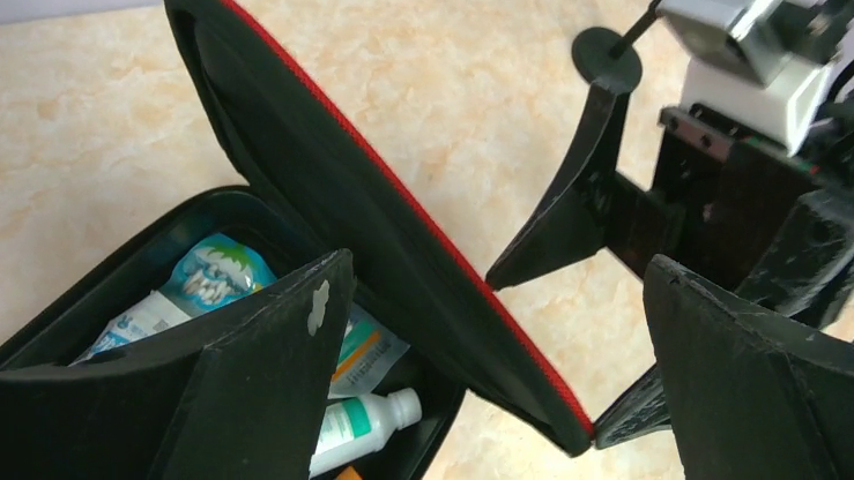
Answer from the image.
The lateral shift required before the jaws line up with the white bottle is 100 mm left.
The white bottle lies at roughly 375 mm from the camera.
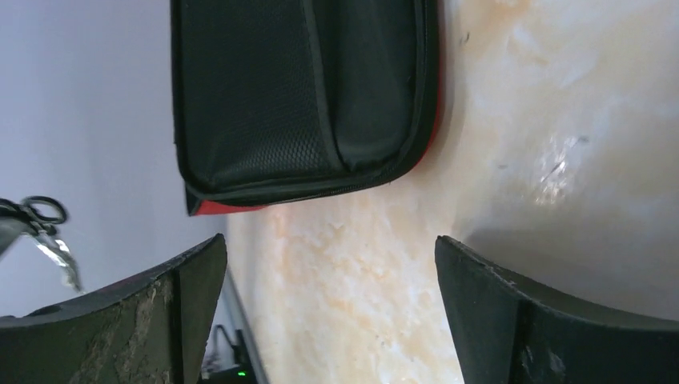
The lateral shift required before the jaws line up with the scissors is 290 mm left.
The scissors lies at roughly 319 mm from the camera.
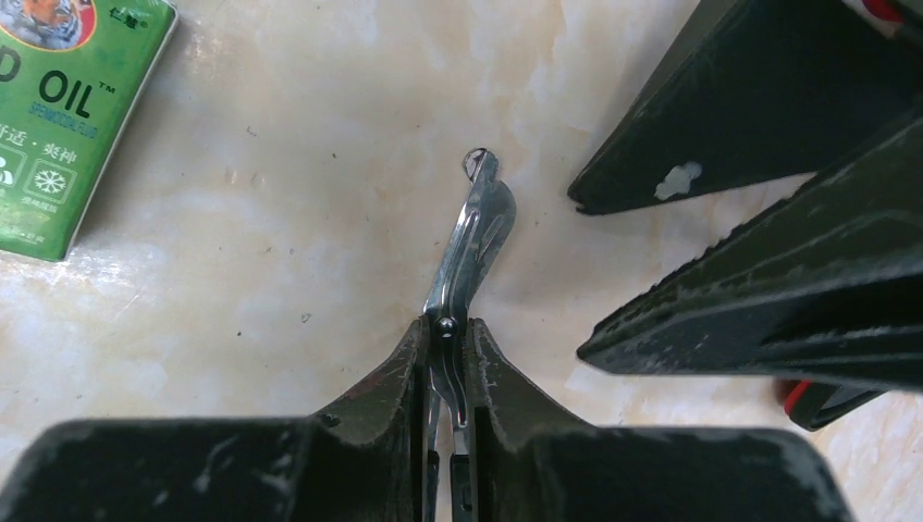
The lateral shift required before the jaws line up with the green label is 66 mm left.
The green label lies at roughly 85 mm from the camera.
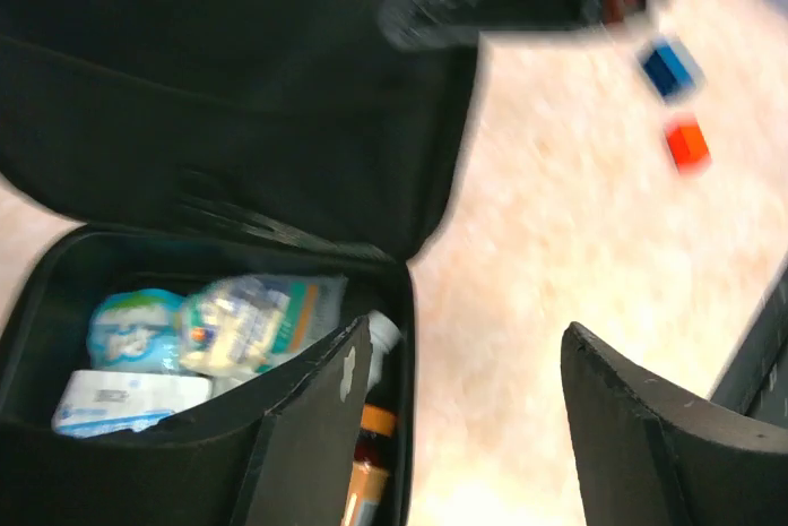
The lateral shift required before the jaws line up with the white bottle is 60 mm left.
The white bottle lies at roughly 379 mm from the camera.
